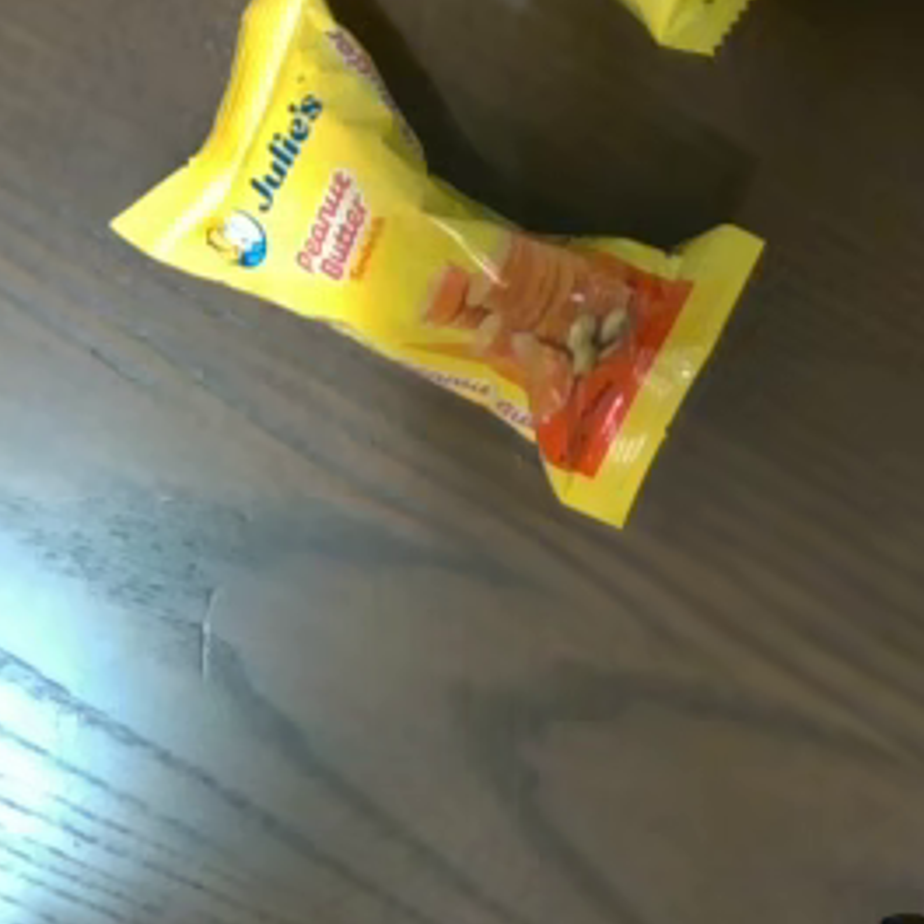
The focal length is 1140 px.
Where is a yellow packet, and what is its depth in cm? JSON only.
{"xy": [302, 215], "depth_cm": 22.0}
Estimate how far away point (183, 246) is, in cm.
23.9
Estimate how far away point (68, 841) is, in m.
0.277
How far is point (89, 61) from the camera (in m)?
0.243
